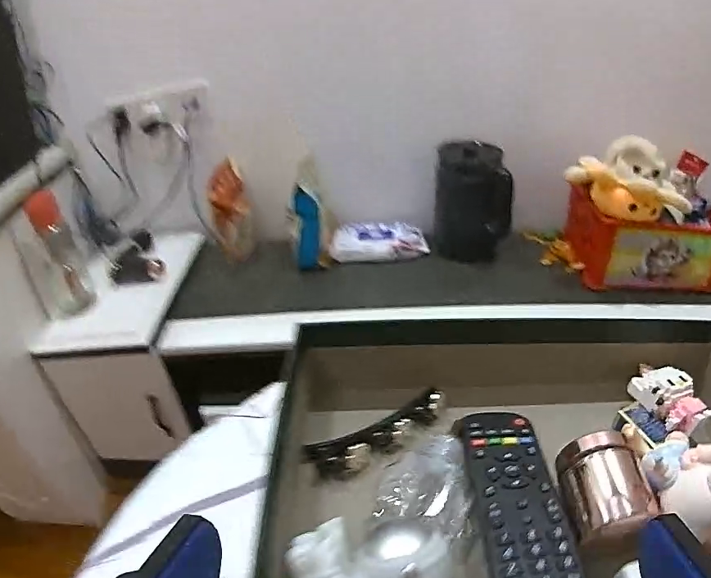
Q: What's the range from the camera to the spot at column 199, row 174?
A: The depth is 108.1 cm.
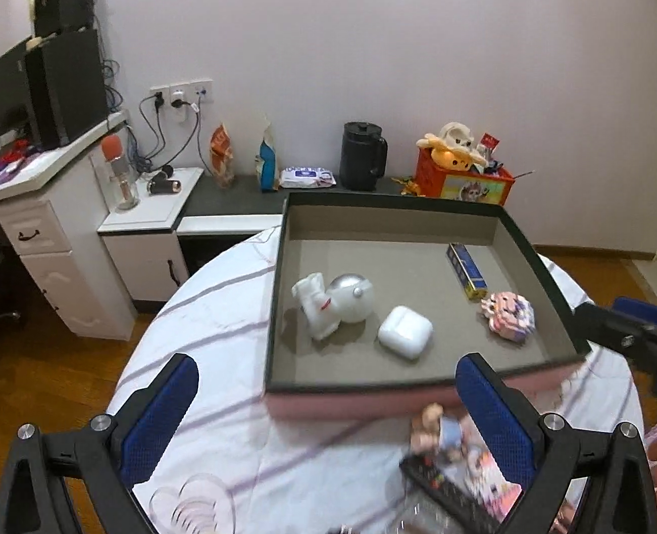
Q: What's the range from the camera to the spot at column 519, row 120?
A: The depth is 101.9 cm.
